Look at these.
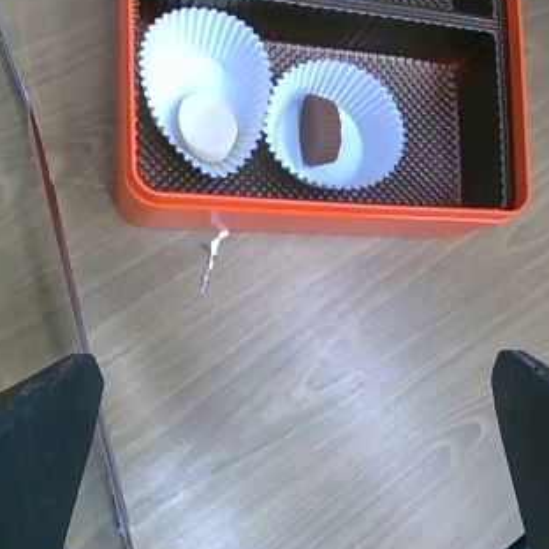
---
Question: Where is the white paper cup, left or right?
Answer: right

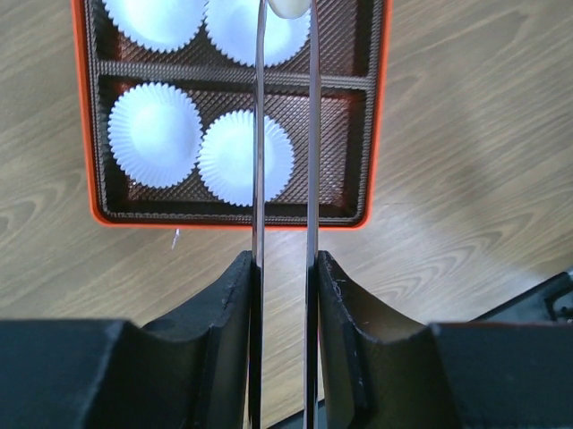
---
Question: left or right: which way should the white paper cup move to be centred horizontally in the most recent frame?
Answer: right

